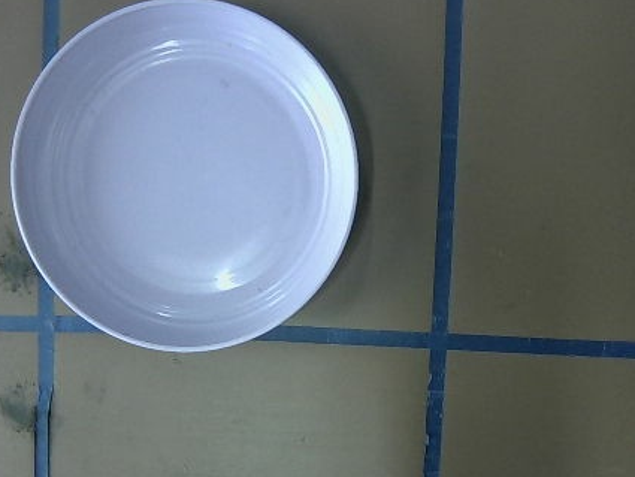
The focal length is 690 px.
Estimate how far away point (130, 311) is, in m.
0.411
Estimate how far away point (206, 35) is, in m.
0.402
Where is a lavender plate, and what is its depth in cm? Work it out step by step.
Location: (186, 174)
Opposite edges: (11, 174), (357, 174)
Apparent size = 357 - 11 = 346 px
True size ≈ 20.0 cm
Depth = focal length · true size / apparent size = 690 · 20.0 / 346 = 39.9 cm
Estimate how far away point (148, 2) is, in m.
0.388
